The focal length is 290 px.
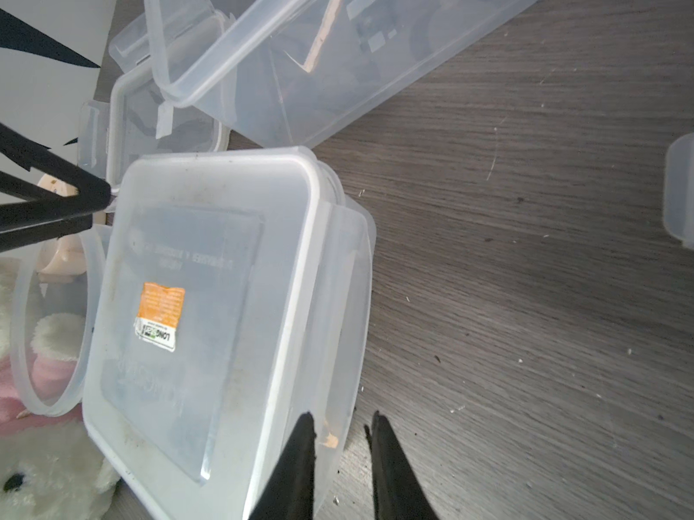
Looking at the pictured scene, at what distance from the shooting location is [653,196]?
132mm

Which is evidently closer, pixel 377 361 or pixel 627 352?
pixel 627 352

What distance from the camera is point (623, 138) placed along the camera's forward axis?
0.458 feet

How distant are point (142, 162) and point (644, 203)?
0.281 m

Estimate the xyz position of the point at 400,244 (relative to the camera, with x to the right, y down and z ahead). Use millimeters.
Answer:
(36, -9, 192)

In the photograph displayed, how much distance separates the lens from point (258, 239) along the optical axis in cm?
13.5

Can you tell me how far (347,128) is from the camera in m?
0.223

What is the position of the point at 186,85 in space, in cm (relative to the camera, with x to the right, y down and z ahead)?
(-7.9, -8.0, 14.6)

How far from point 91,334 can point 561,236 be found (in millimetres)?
329

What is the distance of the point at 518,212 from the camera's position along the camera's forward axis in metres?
0.159

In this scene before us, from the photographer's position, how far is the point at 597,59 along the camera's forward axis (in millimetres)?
148

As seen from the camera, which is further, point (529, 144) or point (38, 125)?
point (38, 125)

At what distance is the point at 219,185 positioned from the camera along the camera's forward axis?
0.153 meters

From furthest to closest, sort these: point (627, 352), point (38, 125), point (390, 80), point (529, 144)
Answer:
point (38, 125) > point (390, 80) > point (529, 144) > point (627, 352)

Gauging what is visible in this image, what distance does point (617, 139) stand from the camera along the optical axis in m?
0.141

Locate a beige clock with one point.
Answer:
(57, 256)

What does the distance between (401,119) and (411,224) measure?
7.0cm

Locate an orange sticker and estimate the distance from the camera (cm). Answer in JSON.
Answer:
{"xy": [162, 310], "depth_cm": 16.7}
